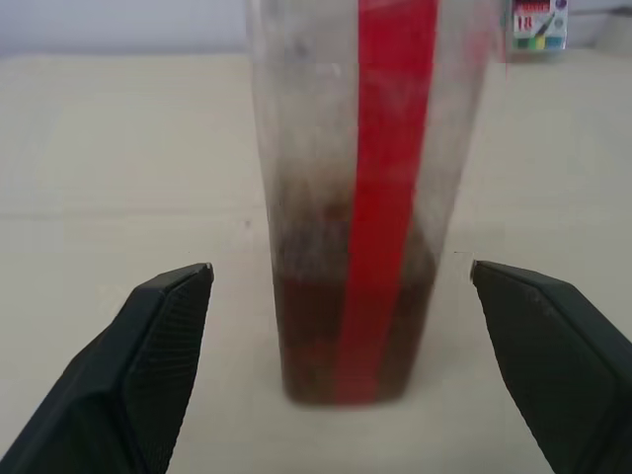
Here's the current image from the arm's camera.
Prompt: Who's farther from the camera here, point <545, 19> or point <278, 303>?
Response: Point <545, 19>.

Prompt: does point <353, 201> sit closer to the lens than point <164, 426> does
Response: No.

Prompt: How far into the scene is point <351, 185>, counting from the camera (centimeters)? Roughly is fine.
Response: Approx. 9 centimetres.

